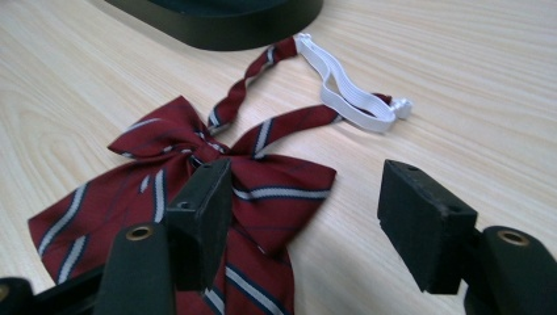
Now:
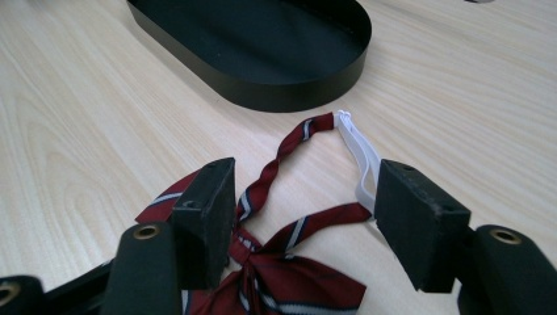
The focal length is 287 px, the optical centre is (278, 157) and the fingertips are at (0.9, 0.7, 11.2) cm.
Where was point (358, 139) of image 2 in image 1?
[319, 53]
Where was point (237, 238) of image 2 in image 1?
[206, 143]
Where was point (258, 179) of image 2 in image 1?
[225, 97]
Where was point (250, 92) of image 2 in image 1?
[213, 31]
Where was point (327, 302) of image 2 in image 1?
[298, 186]
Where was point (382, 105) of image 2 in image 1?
[344, 31]
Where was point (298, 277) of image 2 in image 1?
[269, 168]
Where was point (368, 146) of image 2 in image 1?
[328, 56]
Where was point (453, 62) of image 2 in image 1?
out of view
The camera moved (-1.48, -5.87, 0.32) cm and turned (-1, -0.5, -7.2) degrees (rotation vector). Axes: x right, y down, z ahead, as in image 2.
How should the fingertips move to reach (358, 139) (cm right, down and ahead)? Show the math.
In image 1: (319, 53)
Lens distortion: small
Without the rotation = (319, 53) rotated by (1, 0.5, 7.2) degrees = (335, 53)
Shift in y = 53 − 139 = -86 px
Pixels from centre = 53 − 157 = -104 px
Depth = (focal length × move down − pixels from centre × move ahead) / shift = (287 × (-5.87) − (-104) × 0.32) / (-86) = (-1684.69 − (-33.28)) / (-86) = -1651.41 / (-86) = 19.2 cm
Right of the camera = (x − centre x) × depth / focal length = (358 − 278) × 19.2 / 287 = 5.4 cm
Down from the camera = (y − centre y) × depth / focal length = (139 − 157) × 19.2 / 287 = -1.2 cm
From the fingertips = (right, down, depth) − fingertips = (5.4, -1.2, 19.2) − (0.9, 0.7, 11.2) = (4.5, -1.9, 8.0) cm
Between the fingers? no
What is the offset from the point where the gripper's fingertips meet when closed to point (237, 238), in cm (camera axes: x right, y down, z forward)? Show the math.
In image 1: (206, 143)
Lens distortion: small
Without the rotation = (206, 143) rotated by (1, 0.5, 7.2) degrees = (211, 129)
Shift in y = 129 − 238 = -109 px
Pixels from centre = 129 − 157 = -28 px
Depth = (focal length × move down − pixels from centre × move ahead) / shift = (287 × (-5.87) − (-28) × 0.32) / (-109) = (-1684.69 − (-8.96)) / (-109) = -1675.73 / (-109) = 15.4 cm
Right of the camera = (x − centre x) × depth / focal length = (237 − 278) × 15.4 / 287 = -2.2 cm
Down from the camera = (y − centre y) × depth / focal length = (238 − 157) × 15.4 / 287 = 4.3 cm
From the fingertips = (right, down, depth) − fingertips = (-2.2, 4.3, 15.4) − (0.9, 0.7, 11.2) = (-3.1, 3.6, 4.2) cm
Between the fingers? no
